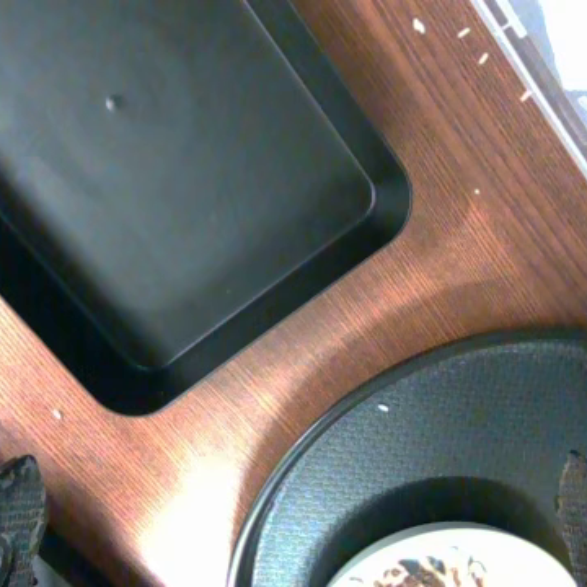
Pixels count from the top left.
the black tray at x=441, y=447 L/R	Right.
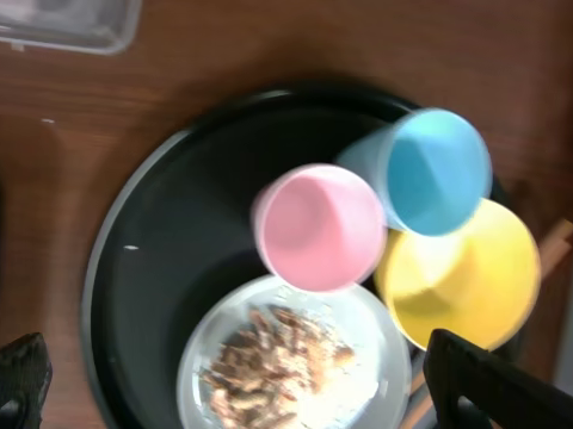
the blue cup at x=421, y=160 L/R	Right.
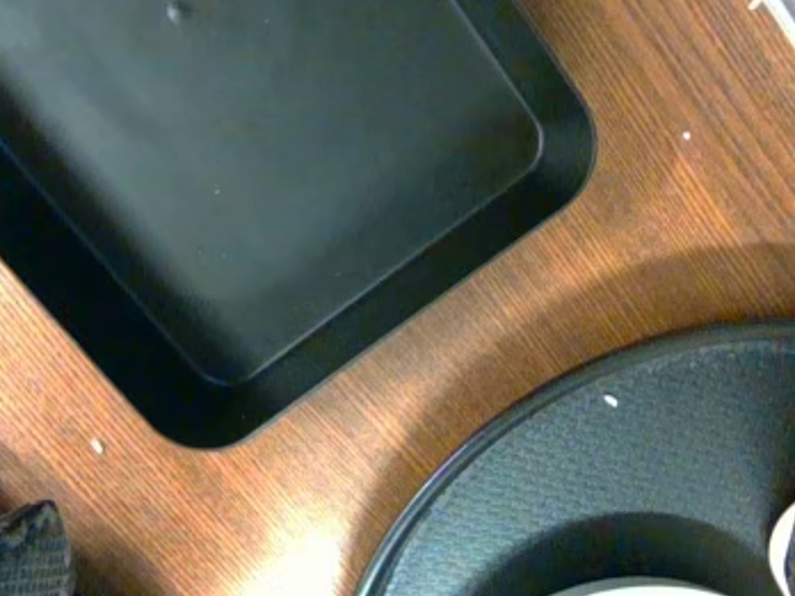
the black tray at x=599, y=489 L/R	Right.
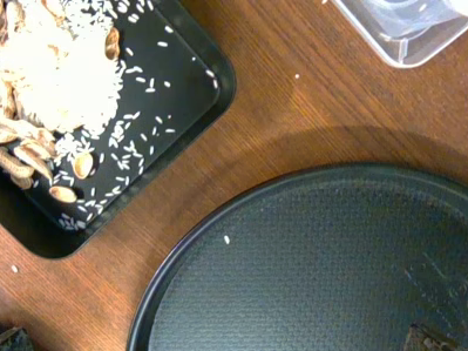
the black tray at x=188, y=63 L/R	Left.
